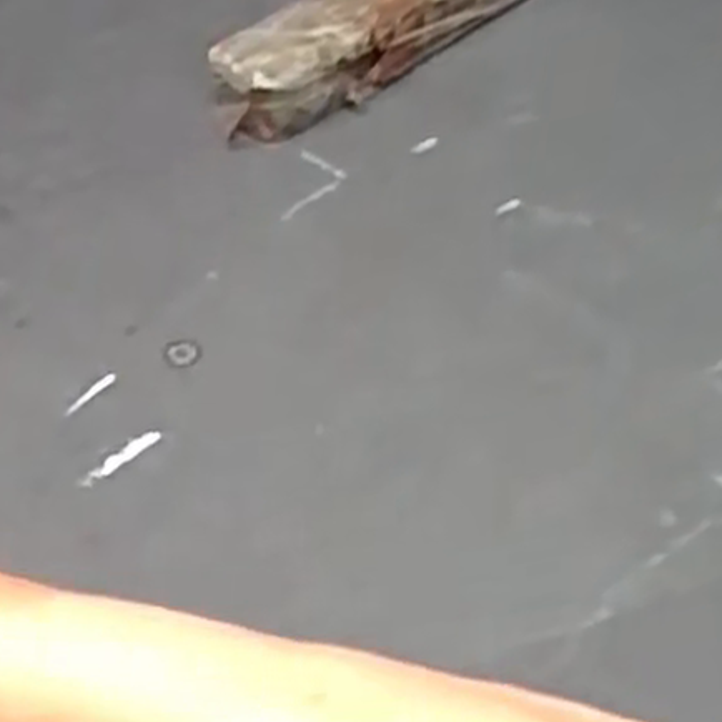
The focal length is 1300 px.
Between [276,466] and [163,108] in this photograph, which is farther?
[163,108]

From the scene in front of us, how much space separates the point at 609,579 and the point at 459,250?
14.8 cm

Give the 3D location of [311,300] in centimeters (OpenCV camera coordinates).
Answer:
(-1.7, -2.1, 44.3)

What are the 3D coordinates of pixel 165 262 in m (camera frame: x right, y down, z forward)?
(-0.070, -0.035, 0.461)

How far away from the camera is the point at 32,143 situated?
51.1cm

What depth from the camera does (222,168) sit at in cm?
50.0

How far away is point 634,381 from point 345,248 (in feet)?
0.377

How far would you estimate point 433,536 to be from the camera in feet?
1.209

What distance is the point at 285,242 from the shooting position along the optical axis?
47.0cm

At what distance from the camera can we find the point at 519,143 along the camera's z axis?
0.503 m

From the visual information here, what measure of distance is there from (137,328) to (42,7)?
0.242 meters

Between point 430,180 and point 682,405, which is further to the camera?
point 430,180

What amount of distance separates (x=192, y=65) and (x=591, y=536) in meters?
0.270

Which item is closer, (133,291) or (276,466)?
(276,466)

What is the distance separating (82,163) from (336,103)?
10.4 cm

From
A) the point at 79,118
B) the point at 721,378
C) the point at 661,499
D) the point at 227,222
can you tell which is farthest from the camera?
the point at 79,118

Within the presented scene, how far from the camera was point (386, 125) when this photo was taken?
1.709 feet

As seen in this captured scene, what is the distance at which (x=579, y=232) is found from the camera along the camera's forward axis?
0.466 m

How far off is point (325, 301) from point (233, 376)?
4.8cm

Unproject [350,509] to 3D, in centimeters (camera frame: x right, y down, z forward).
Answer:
(-0.3, 4.3, 37.2)

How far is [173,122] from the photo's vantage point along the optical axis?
1.678 ft

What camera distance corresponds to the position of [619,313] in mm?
436

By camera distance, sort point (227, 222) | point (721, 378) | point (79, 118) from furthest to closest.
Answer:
1. point (79, 118)
2. point (227, 222)
3. point (721, 378)
